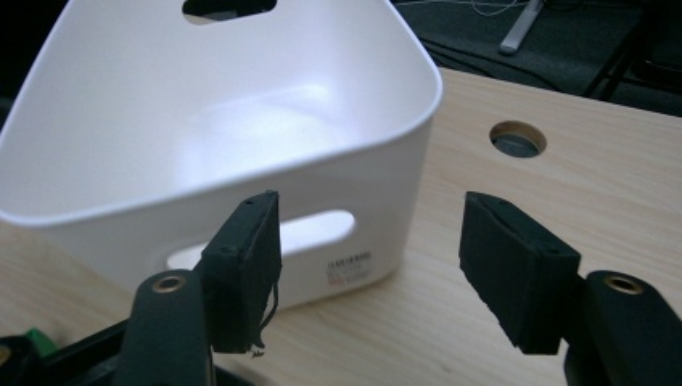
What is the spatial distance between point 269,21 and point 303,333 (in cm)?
27.6

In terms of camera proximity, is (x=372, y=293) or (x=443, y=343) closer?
(x=443, y=343)

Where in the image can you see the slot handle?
(311, 234)

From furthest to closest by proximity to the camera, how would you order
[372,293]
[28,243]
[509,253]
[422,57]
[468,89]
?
1. [468,89]
2. [28,243]
3. [372,293]
4. [422,57]
5. [509,253]

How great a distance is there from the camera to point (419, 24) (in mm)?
1674

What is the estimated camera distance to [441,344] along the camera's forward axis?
0.717ft

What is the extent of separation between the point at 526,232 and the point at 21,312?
336mm

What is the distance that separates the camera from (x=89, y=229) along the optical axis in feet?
0.36

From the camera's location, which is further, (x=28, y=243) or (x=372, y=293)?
(x=28, y=243)

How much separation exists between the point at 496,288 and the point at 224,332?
61mm

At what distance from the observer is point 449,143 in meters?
0.32

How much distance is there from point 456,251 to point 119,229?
215mm

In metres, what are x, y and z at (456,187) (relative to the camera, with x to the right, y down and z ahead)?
(0.097, -0.004, 0.294)

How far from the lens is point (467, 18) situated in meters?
1.68

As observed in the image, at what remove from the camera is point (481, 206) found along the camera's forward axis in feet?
0.29

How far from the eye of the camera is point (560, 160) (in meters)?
0.30

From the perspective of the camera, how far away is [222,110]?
0.36 meters

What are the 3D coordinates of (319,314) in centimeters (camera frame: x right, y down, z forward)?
(-1.4, 8.2, 23.6)
